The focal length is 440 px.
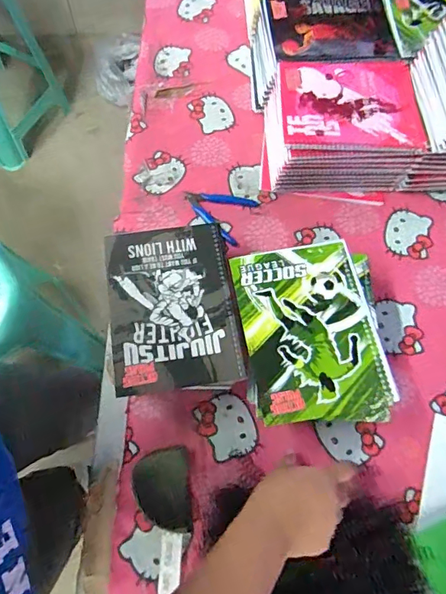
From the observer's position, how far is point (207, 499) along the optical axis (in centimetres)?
57.6

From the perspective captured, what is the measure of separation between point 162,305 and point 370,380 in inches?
9.88

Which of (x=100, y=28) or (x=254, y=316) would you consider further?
(x=100, y=28)

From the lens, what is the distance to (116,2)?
1385mm

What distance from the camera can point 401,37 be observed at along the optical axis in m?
0.675

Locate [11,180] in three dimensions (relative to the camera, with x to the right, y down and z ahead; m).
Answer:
(-0.758, -0.420, 1.464)

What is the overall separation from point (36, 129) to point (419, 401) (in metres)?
1.435

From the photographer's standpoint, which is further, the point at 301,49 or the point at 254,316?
the point at 301,49

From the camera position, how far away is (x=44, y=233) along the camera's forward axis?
1418mm

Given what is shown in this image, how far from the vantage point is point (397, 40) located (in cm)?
67.4

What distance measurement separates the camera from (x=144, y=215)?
68.2cm

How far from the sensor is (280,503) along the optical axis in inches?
19.27

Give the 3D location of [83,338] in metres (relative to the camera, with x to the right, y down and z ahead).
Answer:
(-0.345, 0.096, 1.069)

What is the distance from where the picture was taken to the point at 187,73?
0.771 metres

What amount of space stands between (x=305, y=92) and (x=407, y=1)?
0.265 m

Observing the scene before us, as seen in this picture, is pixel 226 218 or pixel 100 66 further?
pixel 100 66

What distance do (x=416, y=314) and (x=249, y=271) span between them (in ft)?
0.915

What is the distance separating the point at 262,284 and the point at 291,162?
0.208 meters

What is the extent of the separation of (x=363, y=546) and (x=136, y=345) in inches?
13.16

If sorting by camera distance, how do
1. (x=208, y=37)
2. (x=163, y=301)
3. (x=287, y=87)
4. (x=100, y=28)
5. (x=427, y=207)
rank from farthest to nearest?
(x=100, y=28) → (x=208, y=37) → (x=427, y=207) → (x=287, y=87) → (x=163, y=301)

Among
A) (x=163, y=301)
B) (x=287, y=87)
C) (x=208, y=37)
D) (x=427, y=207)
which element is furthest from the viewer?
(x=208, y=37)

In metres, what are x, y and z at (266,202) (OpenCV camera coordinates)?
(0.068, -0.156, 0.702)

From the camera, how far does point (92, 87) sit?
1.493 metres
